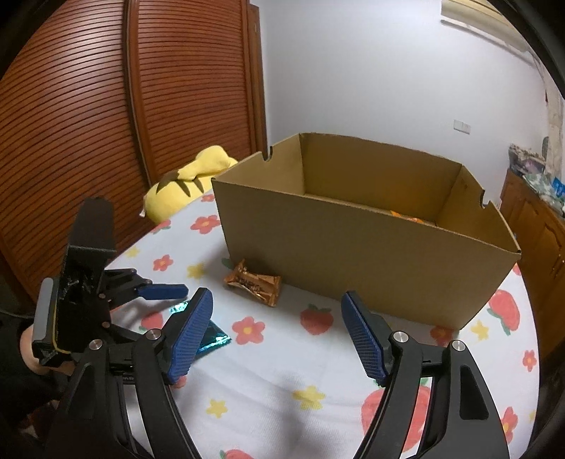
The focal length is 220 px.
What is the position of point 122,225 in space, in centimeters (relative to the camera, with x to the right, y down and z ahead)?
(-61.4, -3.4, 70.3)

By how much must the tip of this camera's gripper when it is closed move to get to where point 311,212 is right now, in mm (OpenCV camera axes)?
(26, -54, 39)

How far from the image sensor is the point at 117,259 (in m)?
0.295

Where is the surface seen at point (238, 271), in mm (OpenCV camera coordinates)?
(-43, 42, 239)

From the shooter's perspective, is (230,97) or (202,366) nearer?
(202,366)

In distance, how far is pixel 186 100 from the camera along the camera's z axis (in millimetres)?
747

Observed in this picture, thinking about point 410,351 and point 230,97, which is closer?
point 410,351

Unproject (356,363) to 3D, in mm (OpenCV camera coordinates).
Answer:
(73, 119, 164)

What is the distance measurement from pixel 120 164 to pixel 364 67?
6.206 feet

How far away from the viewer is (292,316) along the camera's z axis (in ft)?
0.702

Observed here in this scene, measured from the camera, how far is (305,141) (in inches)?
14.44

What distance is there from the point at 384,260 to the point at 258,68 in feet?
7.317

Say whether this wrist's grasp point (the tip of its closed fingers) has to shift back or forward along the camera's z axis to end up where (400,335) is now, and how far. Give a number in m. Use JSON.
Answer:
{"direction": "back", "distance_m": 0.058}

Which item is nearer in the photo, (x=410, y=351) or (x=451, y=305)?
(x=410, y=351)

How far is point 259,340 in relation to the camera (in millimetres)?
194

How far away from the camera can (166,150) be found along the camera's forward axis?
75.7 centimetres

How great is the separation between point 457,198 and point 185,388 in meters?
0.425

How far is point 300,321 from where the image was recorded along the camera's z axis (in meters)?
0.208

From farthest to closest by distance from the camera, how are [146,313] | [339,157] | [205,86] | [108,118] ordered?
[205,86]
[108,118]
[339,157]
[146,313]

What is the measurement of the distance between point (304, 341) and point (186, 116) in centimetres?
94.4

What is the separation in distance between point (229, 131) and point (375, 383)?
1.163 m

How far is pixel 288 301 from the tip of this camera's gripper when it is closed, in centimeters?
10.7

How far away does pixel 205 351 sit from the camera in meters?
0.183

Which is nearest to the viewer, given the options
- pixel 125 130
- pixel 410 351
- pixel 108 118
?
pixel 410 351

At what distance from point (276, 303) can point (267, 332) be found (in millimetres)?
37

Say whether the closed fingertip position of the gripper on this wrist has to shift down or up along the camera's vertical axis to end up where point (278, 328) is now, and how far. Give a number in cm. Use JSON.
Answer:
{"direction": "down", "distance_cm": 5.8}

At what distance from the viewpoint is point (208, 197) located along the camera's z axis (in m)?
0.444
